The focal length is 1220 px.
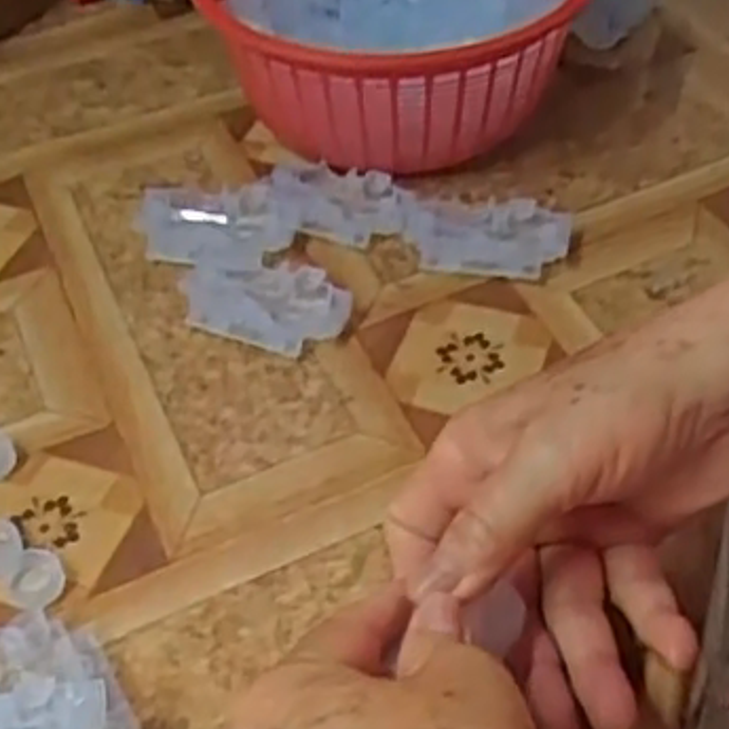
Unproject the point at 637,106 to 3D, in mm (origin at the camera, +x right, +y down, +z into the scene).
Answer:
(135, -127, 610)

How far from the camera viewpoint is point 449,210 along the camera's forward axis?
1.795ft

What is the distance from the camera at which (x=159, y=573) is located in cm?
41.1

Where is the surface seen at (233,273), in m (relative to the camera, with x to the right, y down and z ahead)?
(-0.056, -0.039, 0.527)

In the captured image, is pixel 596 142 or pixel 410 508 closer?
pixel 410 508

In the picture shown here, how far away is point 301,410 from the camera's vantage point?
469 millimetres

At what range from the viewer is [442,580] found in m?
0.34

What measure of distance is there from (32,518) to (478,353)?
18.2cm

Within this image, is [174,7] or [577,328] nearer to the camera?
[577,328]

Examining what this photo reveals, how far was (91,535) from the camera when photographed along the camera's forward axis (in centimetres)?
42.3

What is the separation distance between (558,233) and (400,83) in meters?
0.09

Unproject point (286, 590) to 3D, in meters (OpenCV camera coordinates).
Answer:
(-0.026, 0.076, 0.405)

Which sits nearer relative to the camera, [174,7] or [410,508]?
[410,508]

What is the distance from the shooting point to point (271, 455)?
45.1cm

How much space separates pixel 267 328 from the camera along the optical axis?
49.5 cm

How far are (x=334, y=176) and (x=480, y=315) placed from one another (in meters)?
0.12

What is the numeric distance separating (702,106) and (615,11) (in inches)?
3.25

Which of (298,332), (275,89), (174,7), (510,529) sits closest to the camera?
(510,529)

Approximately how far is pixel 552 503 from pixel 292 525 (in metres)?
0.12

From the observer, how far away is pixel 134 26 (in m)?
0.72

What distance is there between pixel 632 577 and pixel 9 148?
39.9cm

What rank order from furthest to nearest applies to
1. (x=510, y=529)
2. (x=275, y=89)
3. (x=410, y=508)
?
1. (x=275, y=89)
2. (x=410, y=508)
3. (x=510, y=529)

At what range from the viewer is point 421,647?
12.73 inches
